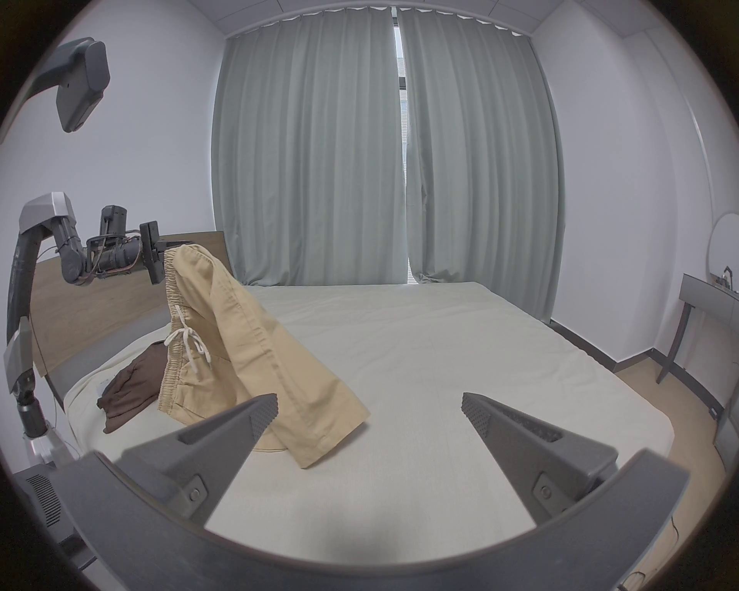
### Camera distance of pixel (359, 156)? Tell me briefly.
Pixel (359, 156) lies at roughly 120.3 cm from the camera.

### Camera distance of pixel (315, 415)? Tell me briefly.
Pixel (315, 415) lies at roughly 28.8 cm from the camera.

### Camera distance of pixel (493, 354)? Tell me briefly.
Pixel (493, 354) lies at roughly 56.5 cm from the camera.

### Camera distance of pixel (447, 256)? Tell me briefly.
Pixel (447, 256) lies at roughly 138.1 cm from the camera.

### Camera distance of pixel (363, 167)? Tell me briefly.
Pixel (363, 167) lies at roughly 122.1 cm from the camera.

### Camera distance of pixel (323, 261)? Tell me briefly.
Pixel (323, 261) lies at roughly 146.7 cm from the camera.

